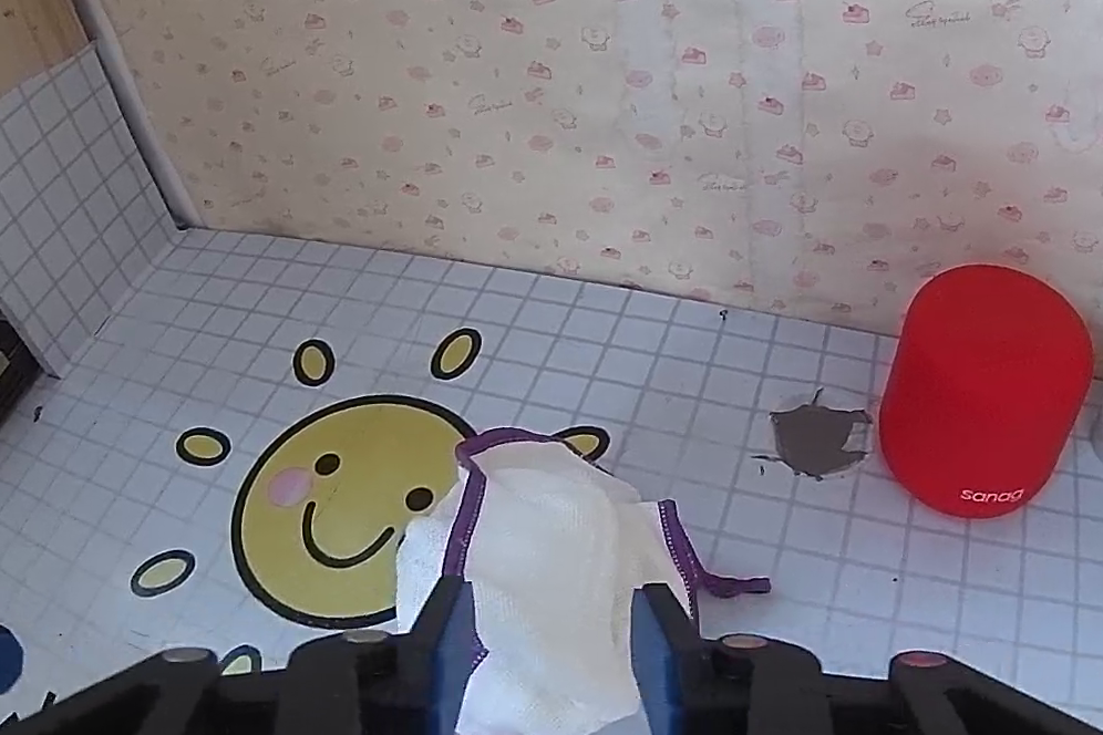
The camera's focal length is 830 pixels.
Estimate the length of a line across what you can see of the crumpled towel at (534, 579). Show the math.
Real size ~ 9.7 cm
Opposite edges: (472, 452), (607, 727)
Size in pixels = sqrt((607 - 472)**2 + (727 - 452)**2) = 306 px
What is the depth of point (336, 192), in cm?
43.3
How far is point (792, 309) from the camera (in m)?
0.385
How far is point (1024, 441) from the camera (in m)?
0.256
